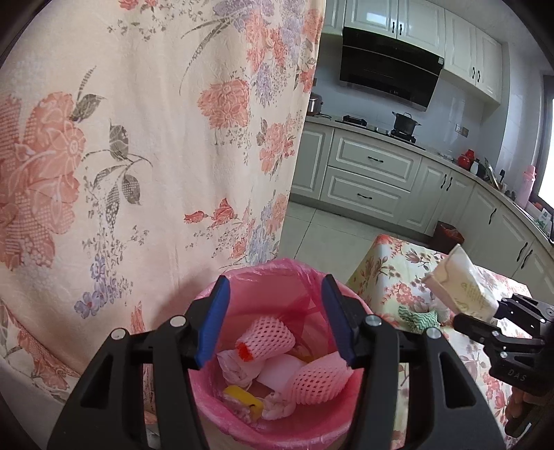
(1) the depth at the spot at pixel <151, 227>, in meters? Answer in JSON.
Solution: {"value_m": 0.192}
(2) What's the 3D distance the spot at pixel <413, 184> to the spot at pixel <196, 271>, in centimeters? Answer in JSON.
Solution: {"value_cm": 172.0}
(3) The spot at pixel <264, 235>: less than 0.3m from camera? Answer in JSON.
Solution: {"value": false}
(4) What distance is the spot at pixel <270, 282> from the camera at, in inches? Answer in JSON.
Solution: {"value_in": 11.8}
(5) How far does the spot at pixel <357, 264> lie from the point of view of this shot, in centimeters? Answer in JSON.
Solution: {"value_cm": 134.4}
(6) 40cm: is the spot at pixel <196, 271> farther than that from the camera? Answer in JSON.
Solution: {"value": false}
